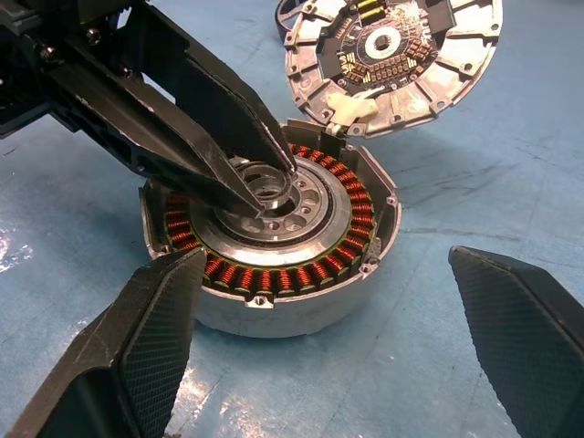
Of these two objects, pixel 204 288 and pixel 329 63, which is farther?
pixel 329 63

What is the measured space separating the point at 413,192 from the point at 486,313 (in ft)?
0.37

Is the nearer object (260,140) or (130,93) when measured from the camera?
(130,93)

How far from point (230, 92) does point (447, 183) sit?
5.04 inches

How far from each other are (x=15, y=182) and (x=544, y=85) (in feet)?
1.17

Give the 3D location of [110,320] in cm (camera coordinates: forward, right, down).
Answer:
(6.5, -3.2, 1.9)

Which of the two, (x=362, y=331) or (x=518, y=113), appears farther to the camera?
(x=518, y=113)

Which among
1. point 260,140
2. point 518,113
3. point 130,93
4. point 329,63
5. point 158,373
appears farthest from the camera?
point 518,113

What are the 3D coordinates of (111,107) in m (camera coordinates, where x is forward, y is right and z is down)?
(0.105, -0.051, -0.033)

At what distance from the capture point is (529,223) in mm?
176

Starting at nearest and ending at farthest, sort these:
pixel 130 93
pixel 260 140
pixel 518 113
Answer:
pixel 130 93 → pixel 260 140 → pixel 518 113

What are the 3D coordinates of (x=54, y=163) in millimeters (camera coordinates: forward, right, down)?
(191, -125, -30)

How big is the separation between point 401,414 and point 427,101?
0.394 ft

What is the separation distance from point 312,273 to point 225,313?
31 mm

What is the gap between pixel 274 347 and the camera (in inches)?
5.16

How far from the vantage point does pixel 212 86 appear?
12.7cm

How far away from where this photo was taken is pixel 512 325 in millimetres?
75

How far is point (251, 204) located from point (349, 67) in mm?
96

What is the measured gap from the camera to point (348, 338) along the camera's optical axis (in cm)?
13.4

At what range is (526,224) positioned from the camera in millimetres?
176

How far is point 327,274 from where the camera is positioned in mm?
118

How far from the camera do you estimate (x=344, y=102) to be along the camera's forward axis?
0.16 m

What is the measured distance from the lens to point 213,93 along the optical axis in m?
0.13
